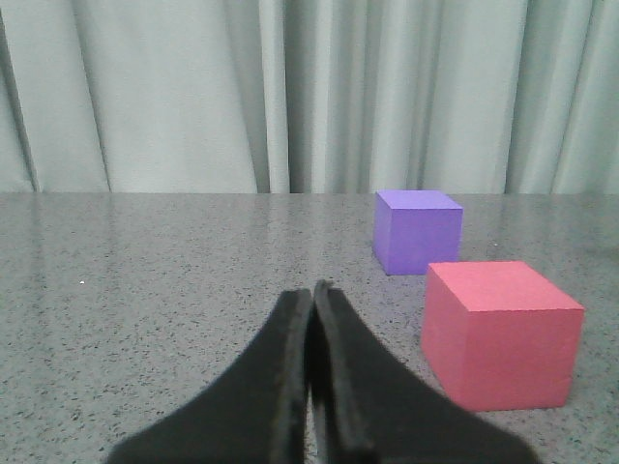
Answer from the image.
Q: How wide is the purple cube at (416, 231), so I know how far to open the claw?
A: 0.081 m
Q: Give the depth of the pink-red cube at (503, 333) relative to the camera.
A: 0.236 m
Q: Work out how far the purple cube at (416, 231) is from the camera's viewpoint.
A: 0.398 m
